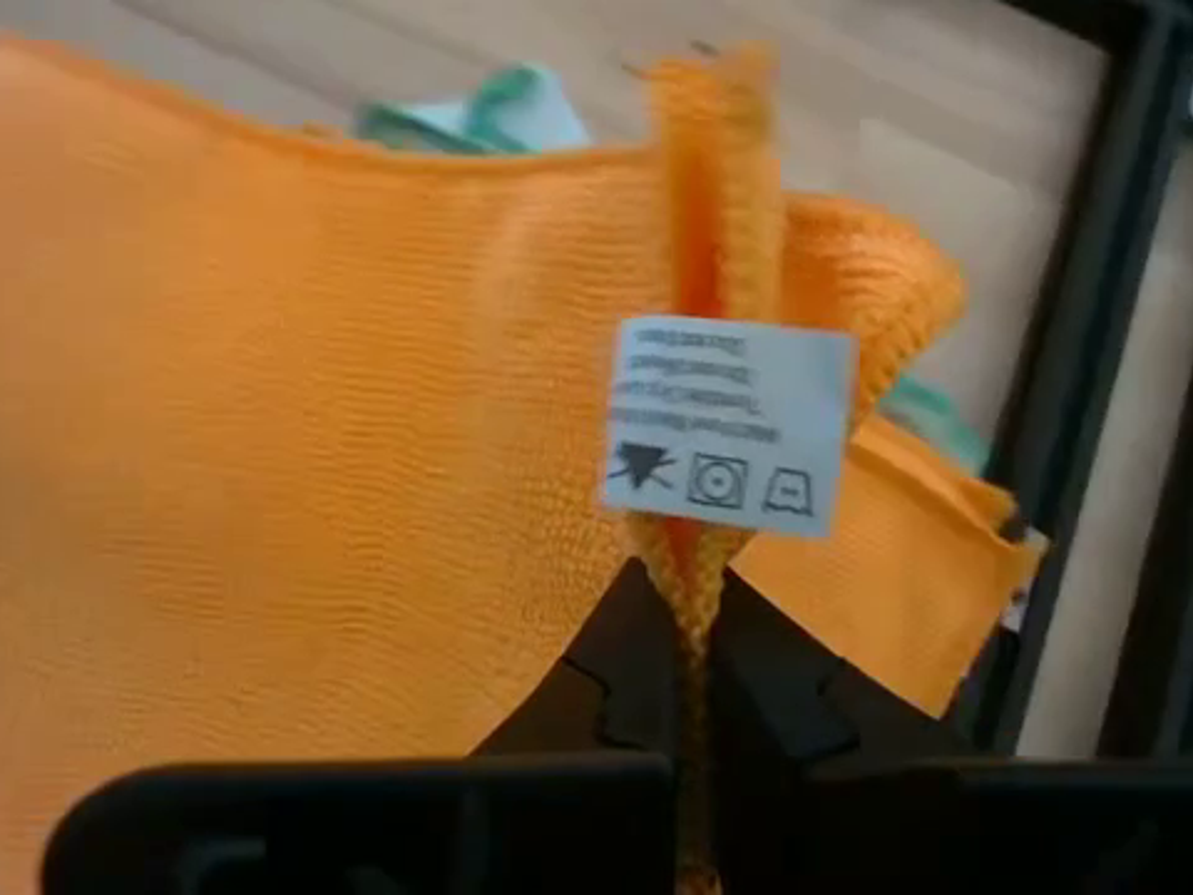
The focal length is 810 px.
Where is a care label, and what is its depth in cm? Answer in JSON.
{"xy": [729, 389], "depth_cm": 8.2}
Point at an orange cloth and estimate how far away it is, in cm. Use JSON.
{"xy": [219, 535], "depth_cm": 17.3}
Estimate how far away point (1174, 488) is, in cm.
24.0
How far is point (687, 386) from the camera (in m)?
0.083
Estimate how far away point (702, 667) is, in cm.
8.6
